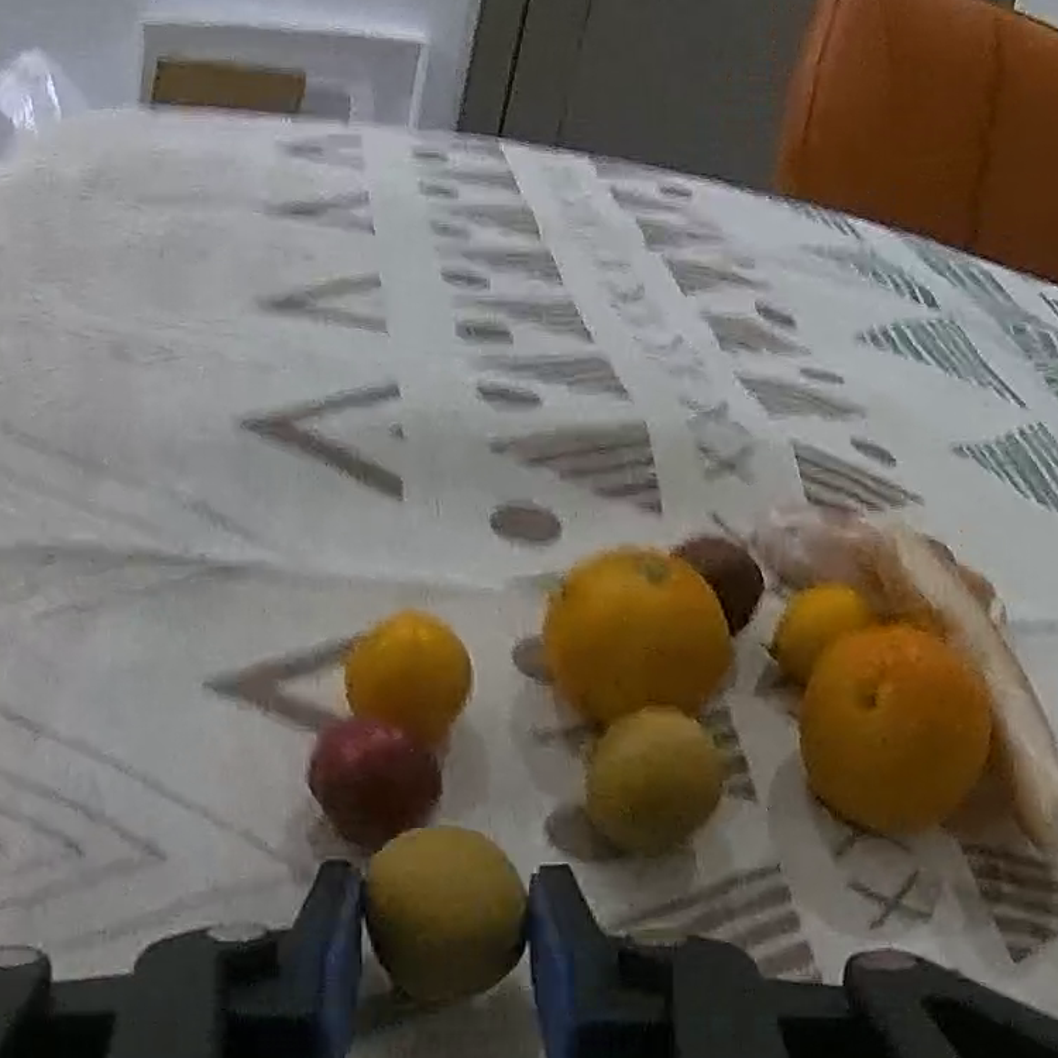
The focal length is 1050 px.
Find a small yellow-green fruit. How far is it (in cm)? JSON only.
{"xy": [445, 910], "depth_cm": 14.1}
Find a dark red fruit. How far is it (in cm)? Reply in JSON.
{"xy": [374, 780], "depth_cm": 17.8}
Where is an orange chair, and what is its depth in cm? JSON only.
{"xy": [999, 138], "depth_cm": 73.3}
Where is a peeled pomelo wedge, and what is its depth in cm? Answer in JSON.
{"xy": [1022, 714], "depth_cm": 20.2}
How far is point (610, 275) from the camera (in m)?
0.38
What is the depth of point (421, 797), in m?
0.18
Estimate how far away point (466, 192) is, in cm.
43.3
